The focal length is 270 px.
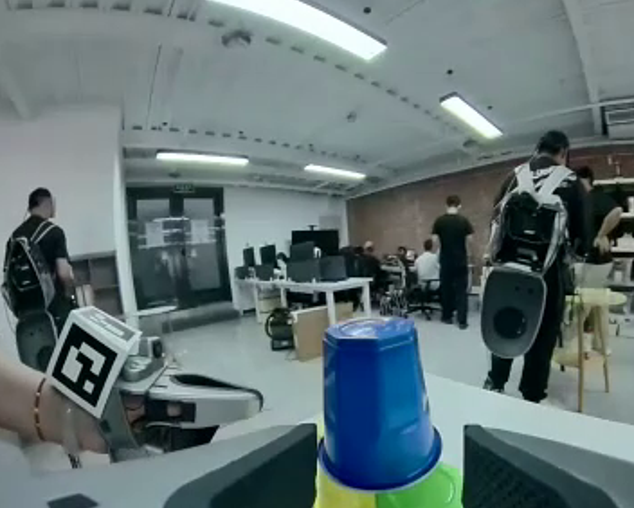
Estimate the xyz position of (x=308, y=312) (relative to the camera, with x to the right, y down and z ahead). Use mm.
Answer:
(-92, 582, 2726)

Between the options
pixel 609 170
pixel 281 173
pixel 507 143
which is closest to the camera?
pixel 609 170

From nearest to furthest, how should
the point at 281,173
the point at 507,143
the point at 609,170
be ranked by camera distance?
the point at 609,170, the point at 507,143, the point at 281,173

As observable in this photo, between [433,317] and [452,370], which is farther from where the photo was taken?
[433,317]

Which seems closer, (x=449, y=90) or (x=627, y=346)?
(x=627, y=346)

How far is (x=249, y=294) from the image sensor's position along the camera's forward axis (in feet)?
19.113

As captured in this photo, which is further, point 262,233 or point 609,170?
point 262,233

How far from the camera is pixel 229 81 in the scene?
2657 mm

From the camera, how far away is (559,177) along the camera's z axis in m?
0.967

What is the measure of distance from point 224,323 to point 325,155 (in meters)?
3.478

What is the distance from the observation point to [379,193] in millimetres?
5939

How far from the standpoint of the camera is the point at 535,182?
3.471 feet

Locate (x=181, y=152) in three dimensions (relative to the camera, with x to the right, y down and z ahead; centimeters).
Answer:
(-168.4, -125.1, 330.6)

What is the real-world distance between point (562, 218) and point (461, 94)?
2.567m

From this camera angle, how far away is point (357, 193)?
20.636ft

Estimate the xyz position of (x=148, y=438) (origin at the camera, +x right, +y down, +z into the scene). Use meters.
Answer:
(-0.175, 0.169, 0.222)

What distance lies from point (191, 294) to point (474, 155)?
5.794m

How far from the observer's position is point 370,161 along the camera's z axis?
5.112m

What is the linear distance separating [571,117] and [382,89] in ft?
8.580

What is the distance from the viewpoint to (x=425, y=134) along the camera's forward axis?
385.0 centimetres

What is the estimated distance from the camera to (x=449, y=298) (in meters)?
3.174

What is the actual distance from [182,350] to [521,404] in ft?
13.206

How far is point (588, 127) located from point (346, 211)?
523.9 centimetres
